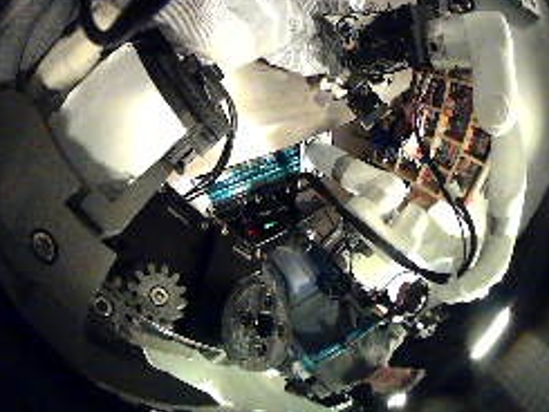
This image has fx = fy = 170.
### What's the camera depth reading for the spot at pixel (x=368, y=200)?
39.9 cm

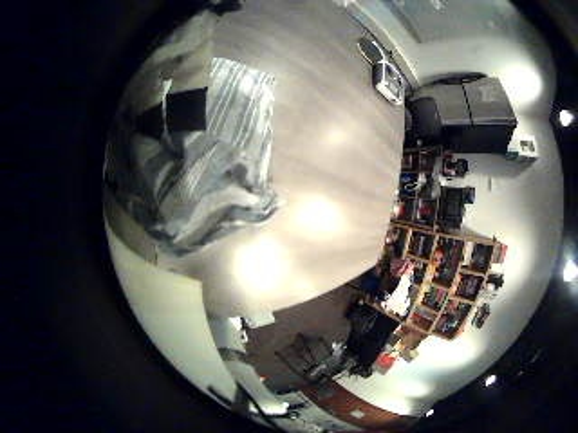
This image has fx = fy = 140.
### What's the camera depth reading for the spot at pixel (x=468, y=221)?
145.5 cm

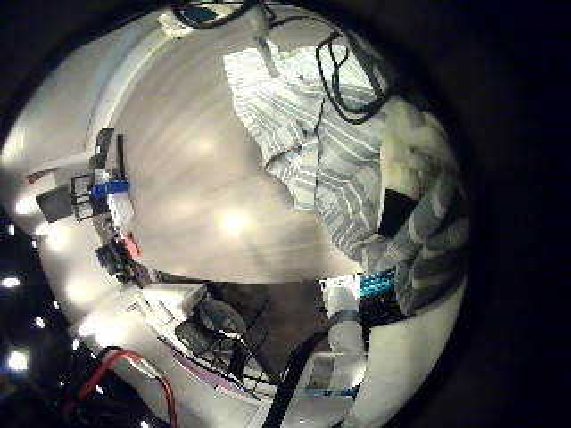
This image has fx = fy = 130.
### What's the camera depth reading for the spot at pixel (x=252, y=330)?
183.7 cm

